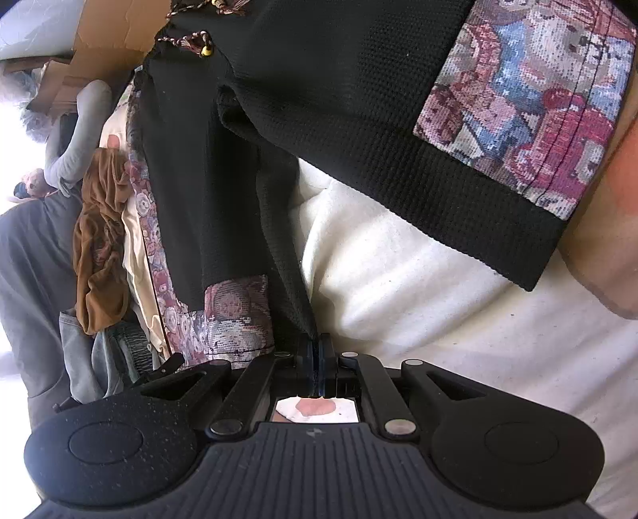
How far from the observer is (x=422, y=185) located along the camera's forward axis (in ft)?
0.37

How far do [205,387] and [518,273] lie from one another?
11.1cm

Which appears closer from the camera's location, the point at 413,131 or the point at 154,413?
the point at 154,413

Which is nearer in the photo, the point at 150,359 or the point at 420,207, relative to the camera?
the point at 420,207

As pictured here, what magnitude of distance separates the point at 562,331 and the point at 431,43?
0.14 meters

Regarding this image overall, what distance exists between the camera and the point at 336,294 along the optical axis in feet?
0.52

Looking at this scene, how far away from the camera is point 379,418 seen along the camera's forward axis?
0.201 feet

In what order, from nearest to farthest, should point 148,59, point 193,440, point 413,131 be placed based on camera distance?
1. point 193,440
2. point 413,131
3. point 148,59

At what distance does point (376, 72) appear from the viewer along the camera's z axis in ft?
0.39

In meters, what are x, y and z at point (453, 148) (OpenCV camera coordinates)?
(0.056, -0.049, 0.104)

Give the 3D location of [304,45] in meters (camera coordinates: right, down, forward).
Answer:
(-0.008, -0.147, 0.153)

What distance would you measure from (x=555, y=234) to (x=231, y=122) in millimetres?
179

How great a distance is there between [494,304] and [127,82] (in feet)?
2.60

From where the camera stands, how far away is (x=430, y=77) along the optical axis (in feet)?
0.33

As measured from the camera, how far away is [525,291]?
9.8 cm

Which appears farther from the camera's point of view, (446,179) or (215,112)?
(215,112)

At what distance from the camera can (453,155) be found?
0.10 m

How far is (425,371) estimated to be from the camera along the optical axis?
0.280 feet

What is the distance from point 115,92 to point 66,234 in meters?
0.38

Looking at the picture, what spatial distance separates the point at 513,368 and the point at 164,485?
13.1 cm

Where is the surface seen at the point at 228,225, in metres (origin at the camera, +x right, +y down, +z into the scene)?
(-0.053, -0.027, 0.172)

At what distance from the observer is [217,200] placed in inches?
6.80

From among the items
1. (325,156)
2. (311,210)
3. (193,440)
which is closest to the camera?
(193,440)
